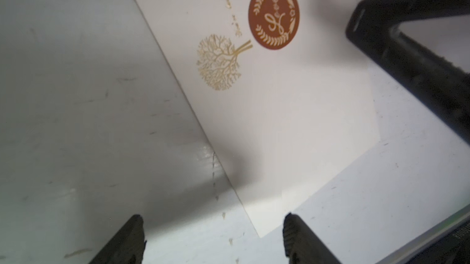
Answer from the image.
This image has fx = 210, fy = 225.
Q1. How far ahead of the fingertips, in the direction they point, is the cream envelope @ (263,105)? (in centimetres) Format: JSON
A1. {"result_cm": 3.7}

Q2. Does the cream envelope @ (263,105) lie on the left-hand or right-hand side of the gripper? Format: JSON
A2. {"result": "right"}

